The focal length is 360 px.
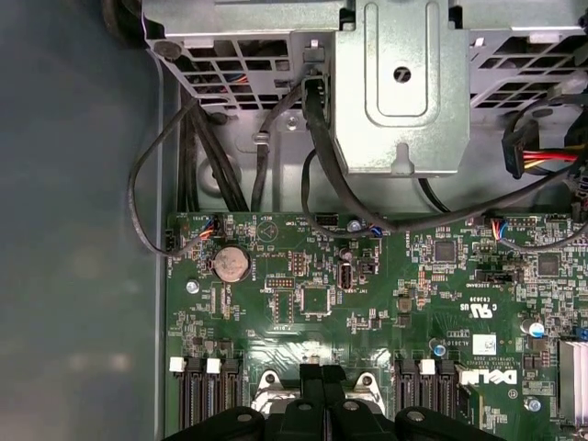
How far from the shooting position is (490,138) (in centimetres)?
22.2

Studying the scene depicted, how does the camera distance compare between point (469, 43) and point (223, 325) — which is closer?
point (469, 43)

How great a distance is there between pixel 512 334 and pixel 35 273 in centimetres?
23.1

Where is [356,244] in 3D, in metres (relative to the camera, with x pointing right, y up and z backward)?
(0.036, -0.011, -0.210)

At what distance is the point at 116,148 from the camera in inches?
6.58

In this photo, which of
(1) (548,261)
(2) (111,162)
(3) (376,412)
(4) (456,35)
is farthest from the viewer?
(1) (548,261)

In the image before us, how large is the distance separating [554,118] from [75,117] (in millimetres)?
257

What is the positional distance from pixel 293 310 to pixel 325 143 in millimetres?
109

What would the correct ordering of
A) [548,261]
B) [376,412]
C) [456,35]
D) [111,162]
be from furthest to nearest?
1. [548,261]
2. [111,162]
3. [456,35]
4. [376,412]

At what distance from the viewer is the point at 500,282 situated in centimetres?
20.3

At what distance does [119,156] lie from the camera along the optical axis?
17.1 cm

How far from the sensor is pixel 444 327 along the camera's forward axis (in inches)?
8.13

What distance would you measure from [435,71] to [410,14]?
23mm

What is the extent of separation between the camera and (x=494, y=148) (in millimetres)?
221

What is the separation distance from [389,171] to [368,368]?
12.9cm

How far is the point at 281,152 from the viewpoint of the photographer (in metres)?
0.228

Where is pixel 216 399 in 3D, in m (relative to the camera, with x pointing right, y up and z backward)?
(-0.045, -0.100, -0.208)

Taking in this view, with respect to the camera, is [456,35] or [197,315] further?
[197,315]

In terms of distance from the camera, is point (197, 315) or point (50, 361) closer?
point (50, 361)

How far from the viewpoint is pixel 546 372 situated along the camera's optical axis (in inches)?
7.98

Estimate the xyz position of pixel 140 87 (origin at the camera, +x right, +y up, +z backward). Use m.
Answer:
(-0.080, 0.072, -0.188)

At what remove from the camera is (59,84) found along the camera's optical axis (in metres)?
0.130

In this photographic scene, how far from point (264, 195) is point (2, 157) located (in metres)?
0.141
